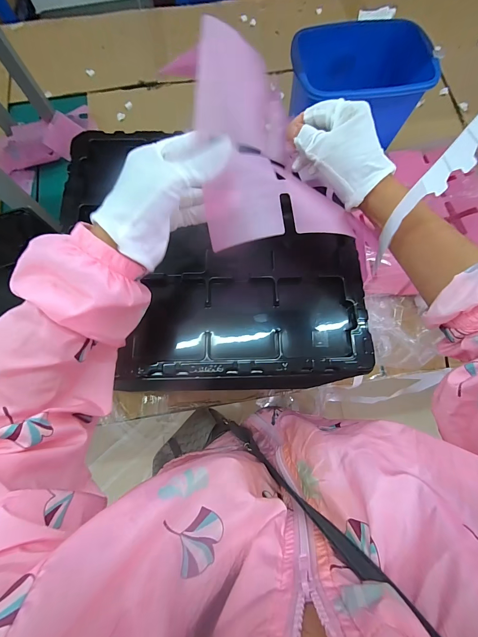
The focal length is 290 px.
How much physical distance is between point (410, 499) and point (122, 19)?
3.874ft

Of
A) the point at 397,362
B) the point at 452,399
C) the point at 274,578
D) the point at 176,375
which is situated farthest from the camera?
the point at 397,362

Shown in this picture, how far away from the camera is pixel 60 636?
13.3 centimetres

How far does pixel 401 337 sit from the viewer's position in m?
0.583

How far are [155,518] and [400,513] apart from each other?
163mm

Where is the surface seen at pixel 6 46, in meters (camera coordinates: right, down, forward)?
(-0.475, -0.557, 0.587)

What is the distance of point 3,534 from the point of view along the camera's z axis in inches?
6.24

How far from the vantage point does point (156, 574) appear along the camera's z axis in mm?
174

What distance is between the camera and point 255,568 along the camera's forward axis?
0.564 feet

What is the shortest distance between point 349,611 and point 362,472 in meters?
0.088

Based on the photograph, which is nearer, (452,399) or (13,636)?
(13,636)

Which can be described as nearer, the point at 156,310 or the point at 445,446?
the point at 445,446

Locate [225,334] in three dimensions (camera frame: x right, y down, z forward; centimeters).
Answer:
(-2.1, 2.5, 43.9)

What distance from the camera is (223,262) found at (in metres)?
0.428

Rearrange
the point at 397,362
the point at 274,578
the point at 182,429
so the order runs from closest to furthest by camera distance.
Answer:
the point at 274,578 < the point at 397,362 < the point at 182,429

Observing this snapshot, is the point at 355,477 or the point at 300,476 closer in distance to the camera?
the point at 355,477

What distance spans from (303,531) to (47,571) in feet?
0.537

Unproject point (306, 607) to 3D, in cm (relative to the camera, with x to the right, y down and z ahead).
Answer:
(3.5, 15.1, 15.0)

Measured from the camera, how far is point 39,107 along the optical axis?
2.257 feet

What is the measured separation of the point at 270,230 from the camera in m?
0.252

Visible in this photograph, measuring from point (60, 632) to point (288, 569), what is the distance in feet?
0.398

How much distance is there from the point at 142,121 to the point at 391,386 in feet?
3.453

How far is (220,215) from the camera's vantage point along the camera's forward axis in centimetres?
26.9
